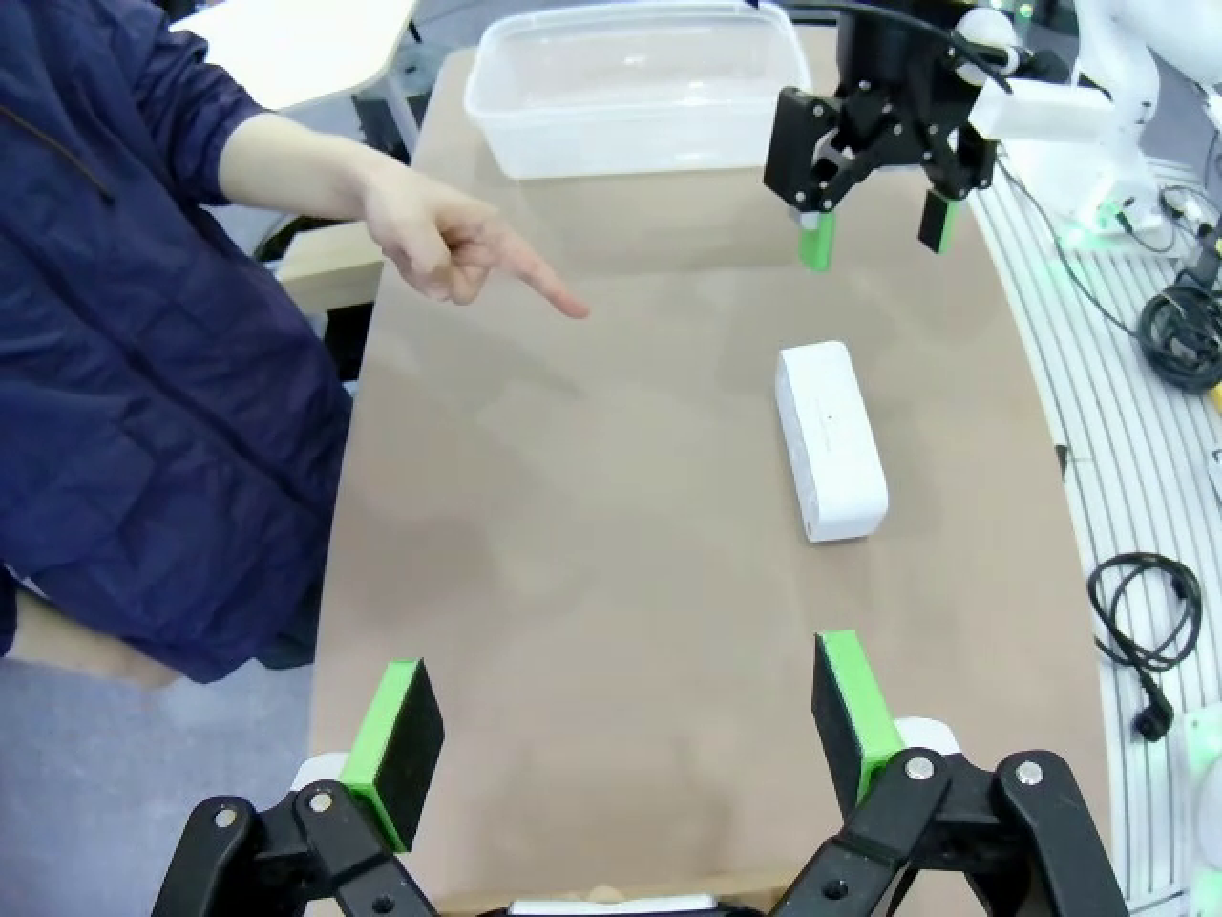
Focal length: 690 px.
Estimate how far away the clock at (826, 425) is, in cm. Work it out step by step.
True size ≈ 14.2 cm
Edges: (808, 343), (852, 539)
Apparent size = √((852 − 808)² + (539 − 343)²) = 201 px
Distance from the camera = focal length × true size ÷ apparent size = 690 × 14.2 ÷ 201 = 48.7 cm
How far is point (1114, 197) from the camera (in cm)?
68.9
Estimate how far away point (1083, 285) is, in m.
0.721
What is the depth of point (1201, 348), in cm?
63.4
